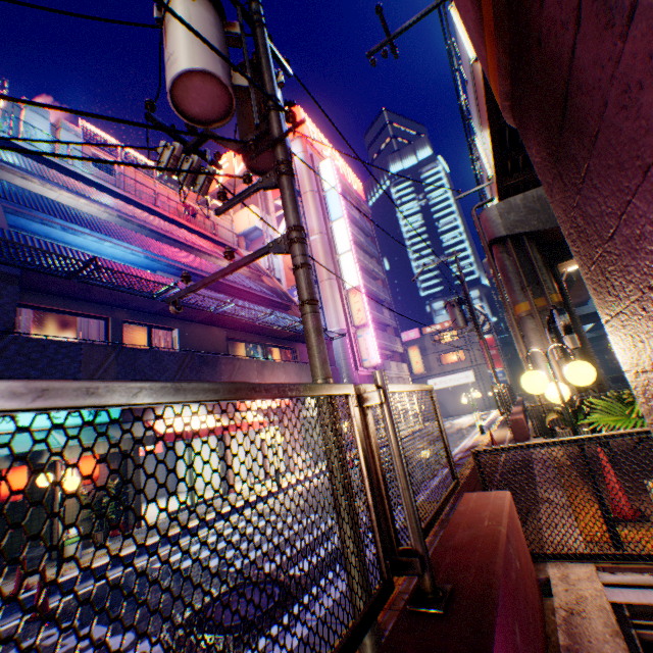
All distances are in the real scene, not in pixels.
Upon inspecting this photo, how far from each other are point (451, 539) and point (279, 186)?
3965mm

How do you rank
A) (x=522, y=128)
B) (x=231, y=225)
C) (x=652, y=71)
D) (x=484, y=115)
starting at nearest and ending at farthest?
(x=652, y=71) → (x=522, y=128) → (x=484, y=115) → (x=231, y=225)

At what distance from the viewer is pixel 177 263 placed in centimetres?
1549

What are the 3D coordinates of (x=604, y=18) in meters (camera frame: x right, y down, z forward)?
(1.10, -1.22, 1.30)

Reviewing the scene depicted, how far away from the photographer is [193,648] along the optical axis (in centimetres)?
393

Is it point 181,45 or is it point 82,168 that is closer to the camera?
point 181,45

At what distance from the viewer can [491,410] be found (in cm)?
3994

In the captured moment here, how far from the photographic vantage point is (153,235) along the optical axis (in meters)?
18.1

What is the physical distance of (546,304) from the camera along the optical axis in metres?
12.2

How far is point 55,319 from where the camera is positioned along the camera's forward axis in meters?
10.2

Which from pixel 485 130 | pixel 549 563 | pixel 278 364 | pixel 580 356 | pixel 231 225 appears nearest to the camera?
pixel 549 563

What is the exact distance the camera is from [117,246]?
13078 mm

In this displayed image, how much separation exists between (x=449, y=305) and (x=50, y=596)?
1793cm

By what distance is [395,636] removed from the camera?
1590 millimetres

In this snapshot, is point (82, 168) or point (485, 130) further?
point (82, 168)

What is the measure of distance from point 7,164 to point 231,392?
57.8 feet

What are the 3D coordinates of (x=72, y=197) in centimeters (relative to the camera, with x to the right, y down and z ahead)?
(-1111, -566, 1431)

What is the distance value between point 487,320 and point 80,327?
35026mm

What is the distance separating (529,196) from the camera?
41.9 feet

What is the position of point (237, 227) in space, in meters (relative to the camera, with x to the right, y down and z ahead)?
(-8.27, -9.21, 30.23)

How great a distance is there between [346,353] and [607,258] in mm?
24010

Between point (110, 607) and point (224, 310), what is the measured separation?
9.79 m

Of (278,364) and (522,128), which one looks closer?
(522,128)
